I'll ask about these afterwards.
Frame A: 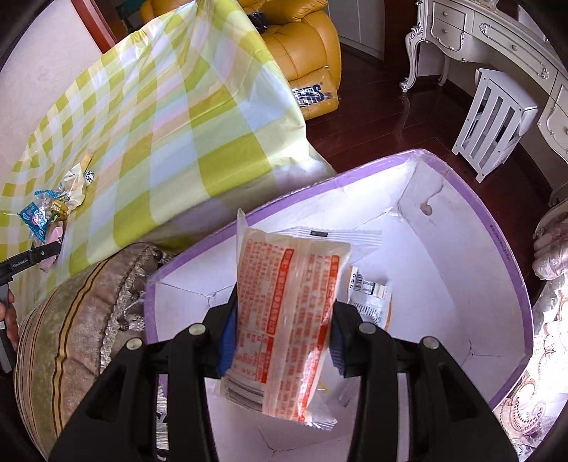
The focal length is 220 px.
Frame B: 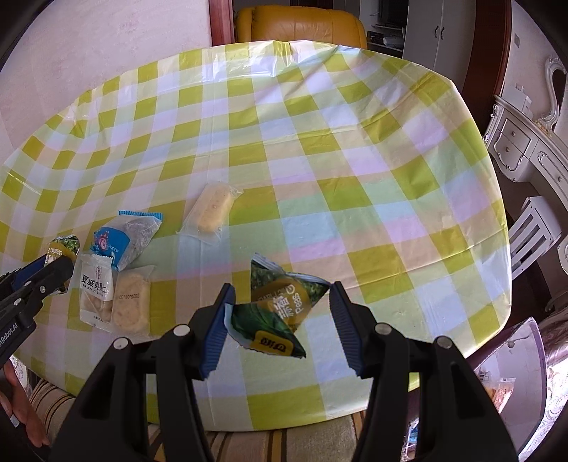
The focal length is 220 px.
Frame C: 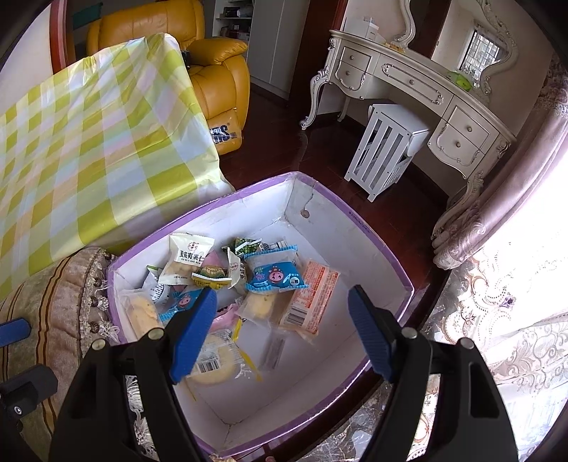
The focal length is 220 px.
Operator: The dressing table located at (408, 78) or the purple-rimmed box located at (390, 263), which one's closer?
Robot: The purple-rimmed box.
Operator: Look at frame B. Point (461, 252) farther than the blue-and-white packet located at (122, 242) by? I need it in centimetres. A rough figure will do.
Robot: 3 cm.
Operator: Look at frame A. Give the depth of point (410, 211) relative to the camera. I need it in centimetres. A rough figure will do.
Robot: 24 cm.
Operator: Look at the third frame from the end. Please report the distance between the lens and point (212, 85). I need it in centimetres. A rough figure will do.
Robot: 23 cm.
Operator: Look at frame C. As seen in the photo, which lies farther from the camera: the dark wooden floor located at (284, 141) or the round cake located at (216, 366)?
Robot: The dark wooden floor.
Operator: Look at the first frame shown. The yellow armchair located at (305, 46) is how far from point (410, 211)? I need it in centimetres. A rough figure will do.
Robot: 88 cm.
